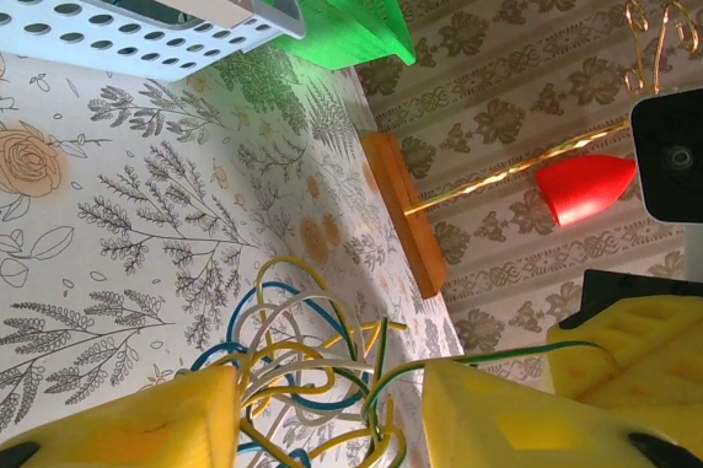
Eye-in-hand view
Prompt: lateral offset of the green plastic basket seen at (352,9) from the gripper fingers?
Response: right: 1.6 cm

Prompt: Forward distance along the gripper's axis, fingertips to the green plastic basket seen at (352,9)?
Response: 26.7 cm

